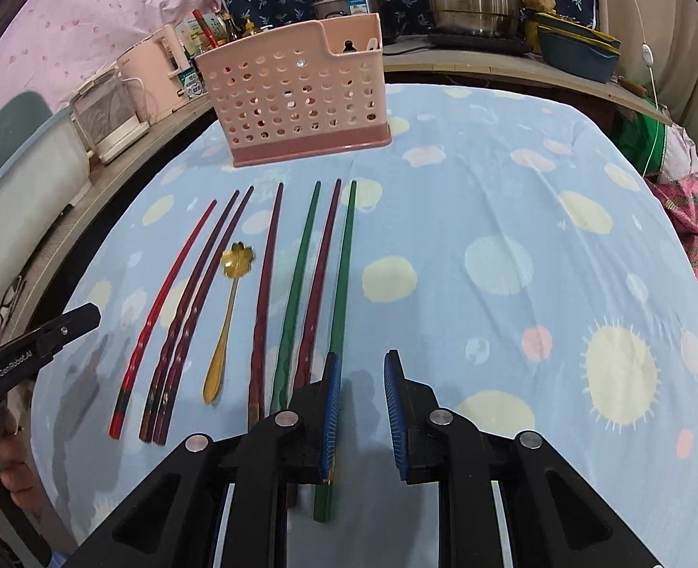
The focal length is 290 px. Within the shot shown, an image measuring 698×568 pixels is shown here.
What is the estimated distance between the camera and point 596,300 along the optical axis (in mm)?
139

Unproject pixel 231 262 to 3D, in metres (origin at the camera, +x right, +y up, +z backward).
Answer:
(-0.088, 0.016, -0.208)

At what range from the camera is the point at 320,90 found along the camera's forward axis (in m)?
0.24

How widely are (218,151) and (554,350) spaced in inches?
17.21

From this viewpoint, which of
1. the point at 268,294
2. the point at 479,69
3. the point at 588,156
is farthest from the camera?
the point at 479,69

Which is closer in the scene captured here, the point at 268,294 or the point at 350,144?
the point at 268,294

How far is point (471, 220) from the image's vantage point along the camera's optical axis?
196mm

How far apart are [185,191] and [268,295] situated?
22.6 centimetres

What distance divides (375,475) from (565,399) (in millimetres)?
103

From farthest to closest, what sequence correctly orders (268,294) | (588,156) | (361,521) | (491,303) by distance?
(588,156) > (268,294) > (491,303) > (361,521)

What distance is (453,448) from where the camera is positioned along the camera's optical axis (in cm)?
6.1

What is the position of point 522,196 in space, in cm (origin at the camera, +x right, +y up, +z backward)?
(14.1, 7.3, -20.4)

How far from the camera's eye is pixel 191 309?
0.20m

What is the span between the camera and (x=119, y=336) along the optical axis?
197 mm

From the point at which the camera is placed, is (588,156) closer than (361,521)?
No

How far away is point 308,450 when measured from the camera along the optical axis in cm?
6.7

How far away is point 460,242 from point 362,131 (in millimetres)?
172

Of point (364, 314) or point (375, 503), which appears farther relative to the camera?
point (364, 314)

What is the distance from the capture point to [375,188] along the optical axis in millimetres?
237

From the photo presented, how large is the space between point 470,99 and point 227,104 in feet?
1.09

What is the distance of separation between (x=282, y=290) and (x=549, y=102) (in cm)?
51.5

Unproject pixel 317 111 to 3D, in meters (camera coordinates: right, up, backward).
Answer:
(-0.033, 0.172, -0.260)

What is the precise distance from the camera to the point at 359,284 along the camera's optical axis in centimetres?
18.2
